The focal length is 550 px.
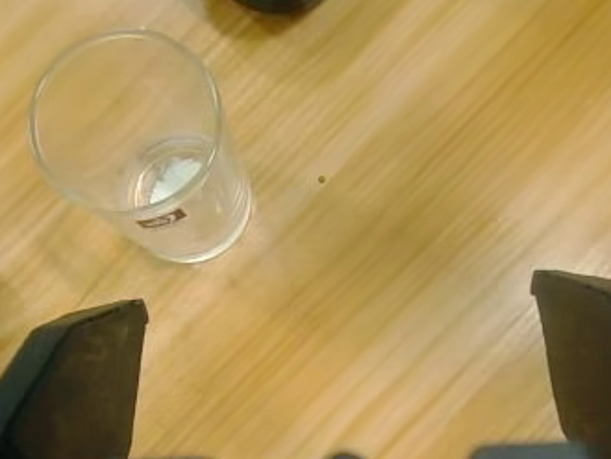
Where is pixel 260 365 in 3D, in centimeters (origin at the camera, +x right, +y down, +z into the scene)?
(-2.3, 6.6, 26.5)

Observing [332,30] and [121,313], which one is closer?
[121,313]

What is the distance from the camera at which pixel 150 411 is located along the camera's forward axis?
0.262 meters

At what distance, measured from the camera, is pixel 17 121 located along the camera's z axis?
312mm

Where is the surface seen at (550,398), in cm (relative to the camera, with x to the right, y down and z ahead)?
(11.8, 8.0, 25.0)

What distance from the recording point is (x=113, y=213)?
0.214 m

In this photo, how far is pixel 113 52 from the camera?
9.33 inches

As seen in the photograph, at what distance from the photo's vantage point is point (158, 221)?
0.714 feet

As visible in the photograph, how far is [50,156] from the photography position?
0.746 feet

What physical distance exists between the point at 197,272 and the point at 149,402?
69 millimetres

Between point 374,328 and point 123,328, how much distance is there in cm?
17.1

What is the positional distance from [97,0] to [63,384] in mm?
290

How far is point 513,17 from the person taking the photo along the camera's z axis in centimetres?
31.1

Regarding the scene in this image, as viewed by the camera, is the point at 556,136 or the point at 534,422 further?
the point at 556,136

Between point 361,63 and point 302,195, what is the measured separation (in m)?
0.077

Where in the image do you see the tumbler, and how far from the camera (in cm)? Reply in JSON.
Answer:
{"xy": [145, 145], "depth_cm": 30.1}

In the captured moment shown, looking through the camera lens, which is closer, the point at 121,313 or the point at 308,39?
the point at 121,313

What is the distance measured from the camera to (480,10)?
314 millimetres
